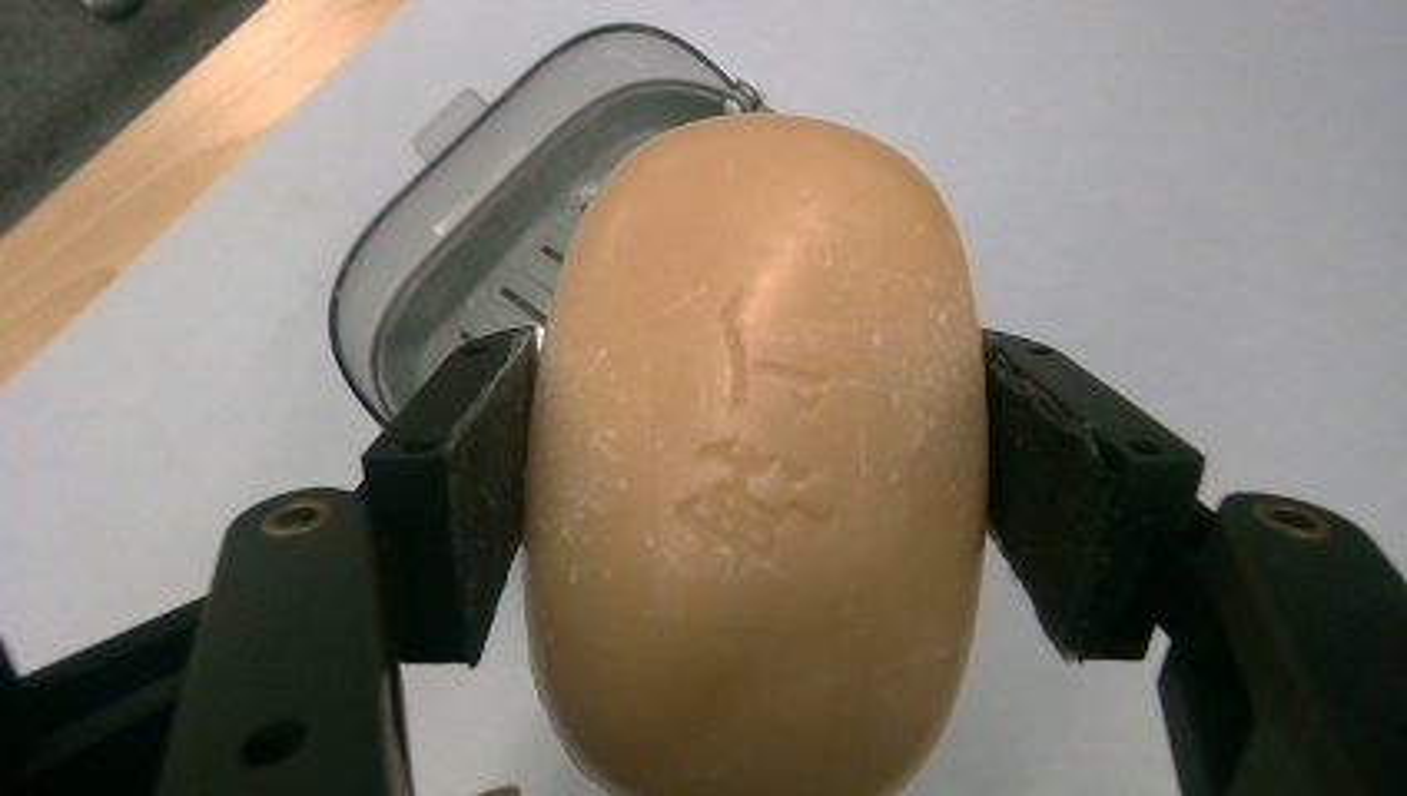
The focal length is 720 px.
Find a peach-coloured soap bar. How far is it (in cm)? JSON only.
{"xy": [758, 442], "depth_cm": 7.7}
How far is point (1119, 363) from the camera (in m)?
0.221
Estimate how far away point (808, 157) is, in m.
0.090
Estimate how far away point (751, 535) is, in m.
0.075
